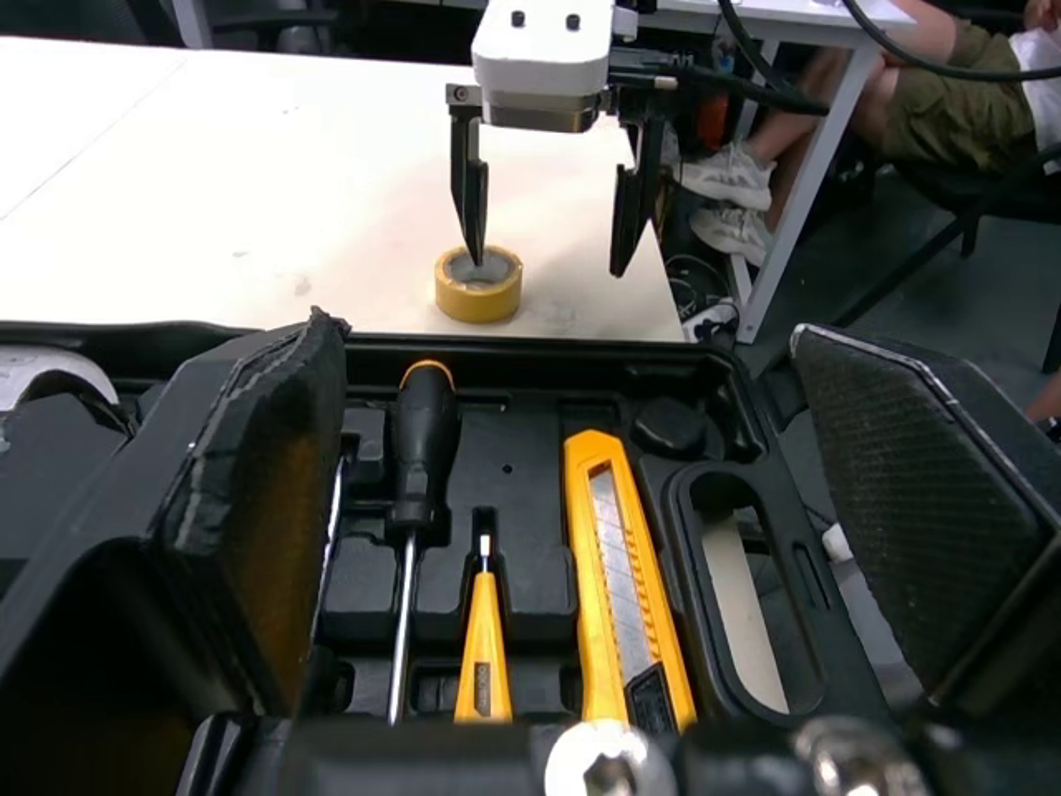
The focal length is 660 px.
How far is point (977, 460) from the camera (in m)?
0.061
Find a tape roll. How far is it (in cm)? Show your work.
Position in the image: (473, 294)
Opposite edges: (436, 284), (521, 284)
Span in the image = 521 - 436 = 85 px
True span ≈ 4.4 cm
Distance = focal length * true span / span in the image = 660 * 4.4 / 85 = 34.2 cm
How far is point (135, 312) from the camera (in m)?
0.334
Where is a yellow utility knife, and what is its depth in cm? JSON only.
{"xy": [635, 680], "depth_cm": 18.7}
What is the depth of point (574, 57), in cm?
21.2
